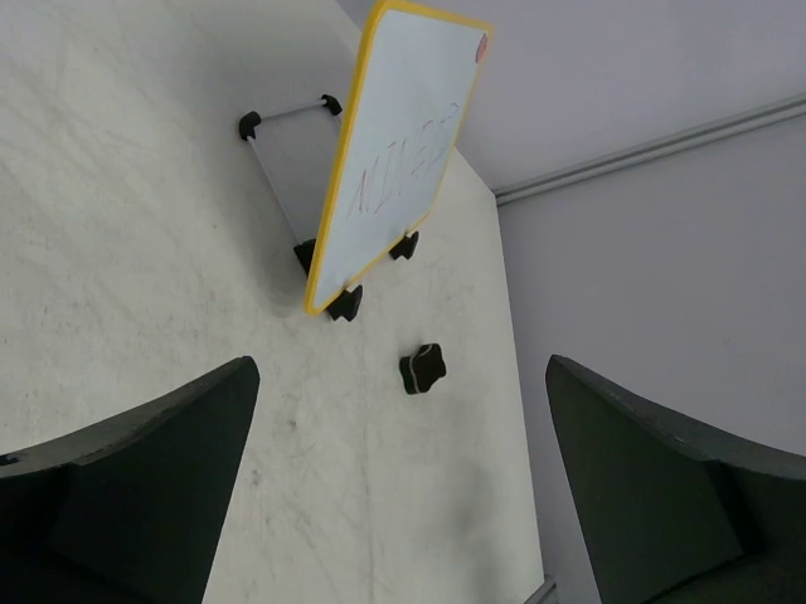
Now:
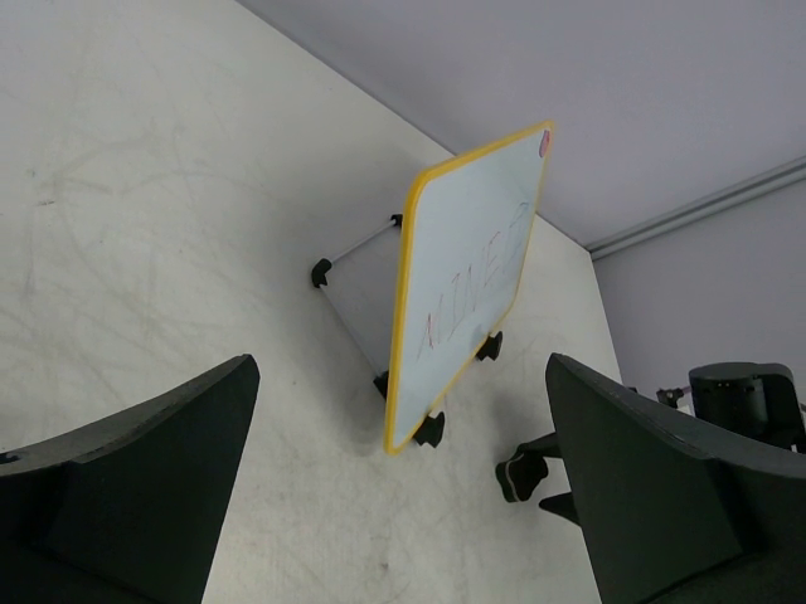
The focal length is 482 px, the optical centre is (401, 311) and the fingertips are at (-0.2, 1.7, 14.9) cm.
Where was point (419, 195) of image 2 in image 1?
[382, 18]
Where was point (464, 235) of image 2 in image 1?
[406, 100]
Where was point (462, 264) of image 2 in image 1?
[399, 134]
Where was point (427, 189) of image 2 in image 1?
[386, 17]
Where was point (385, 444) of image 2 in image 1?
[306, 302]
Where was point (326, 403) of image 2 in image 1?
[246, 255]
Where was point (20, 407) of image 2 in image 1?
out of view
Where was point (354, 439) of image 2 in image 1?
[271, 298]
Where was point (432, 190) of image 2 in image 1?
[390, 23]
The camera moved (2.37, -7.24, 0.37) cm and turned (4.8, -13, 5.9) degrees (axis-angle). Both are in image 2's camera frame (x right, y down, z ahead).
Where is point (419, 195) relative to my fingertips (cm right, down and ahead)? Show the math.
In image 1: (382, 18)
Lens distortion: small
With the camera's turn undone = (382, 18) rotated by (-4.8, 13, -5.9) degrees = (463, 66)
Shift in y = 66 − 195 = -129 px
Pixels from centre = 66 − 311 = -245 px
Depth = (focal length × move down − pixels from centre × move ahead) ÷ shift = (482 × (-7.24) − (-245) × 0.37) ÷ (-129) = (-3489.68 − (-90.65)) ÷ (-129) = -3399.03 ÷ (-129) = 26.3 cm
Right of the camera = (x − centre x) × depth ÷ focal length = (419 − 401) × 26.3 ÷ 482 = 1.0 cm
Down from the camera = (y − centre y) × depth ÷ focal length = (195 − 311) × 26.3 ÷ 482 = -6.3 cm
From the fingertips = (right, down, depth) − fingertips = (1.0, -6.3, 26.3) − (-0.2, 1.7, 14.9) = (1.2, -8.0, 11.4) cm
Between the fingers? no
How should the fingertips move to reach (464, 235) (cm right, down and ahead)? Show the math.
In image 1: (406, 100)
Lens distortion: small
With the camera's turn undone = (406, 100) rotated by (-4.8, 13, -5.9) degrees = (496, 137)
Shift in y = 137 − 235 = -98 px
Pixels from centre = 137 − 311 = -174 px
Depth = (focal length × move down − pixels from centre × move ahead) ÷ shift = (482 × (-7.24) − (-174) × 0.37) ÷ (-98) = (-3489.68 − (-64.38)) ÷ (-98) = -3425.3 ÷ (-98) = 35.0 cm
Right of the camera = (x − centre x) × depth ÷ focal length = (464 − 401) × 35.0 ÷ 482 = 4.6 cm
Down from the camera = (y − centre y) × depth ÷ focal length = (235 − 311) × 35.0 ÷ 482 = -5.5 cm
From the fingertips = (right, down, depth) − fingertips = (4.6, -5.5, 35.0) − (-0.2, 1.7, 14.9) = (4.8, -7.2, 20.1) cm
Between the fingers? no
